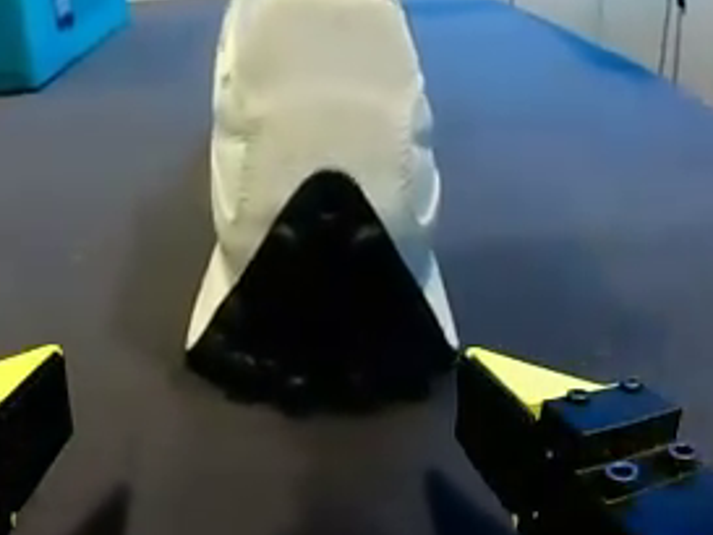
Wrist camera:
Estimate how far from the lens the dark table at column 693, row 270 is.
A: 37 cm
B: 14 cm
C: 23 cm
D: 9 cm
=> C: 23 cm
Estimate how far from the lens the white shoe at column 312, row 123 is.
A: 4 cm
B: 7 cm
C: 13 cm
=> C: 13 cm
Estimate how far from the lens the spot at pixel column 570, row 186 is.
A: 7 cm
B: 63 cm
C: 14 cm
D: 30 cm
=> D: 30 cm
Estimate how far from the lens the spot at pixel column 249, row 50 is.
A: 13 cm
B: 8 cm
C: 3 cm
D: 5 cm
=> A: 13 cm
Estimate how far from the lens the spot at pixel column 74, row 478 is.
A: 14 cm
B: 48 cm
C: 26 cm
D: 89 cm
=> A: 14 cm
Estimate how far from the lens the spot at pixel column 16, row 32 is.
A: 41 cm
B: 83 cm
C: 166 cm
=> A: 41 cm
Please tell me the depth of the spot at pixel column 599, row 9 as seen from the camera.
A: 494 cm
B: 203 cm
C: 317 cm
D: 771 cm
=> B: 203 cm
Distance between the dark table at column 693, row 270 and the white shoe at column 312, row 123 please
A: 36 cm
B: 21 cm
C: 64 cm
D: 113 cm
=> B: 21 cm
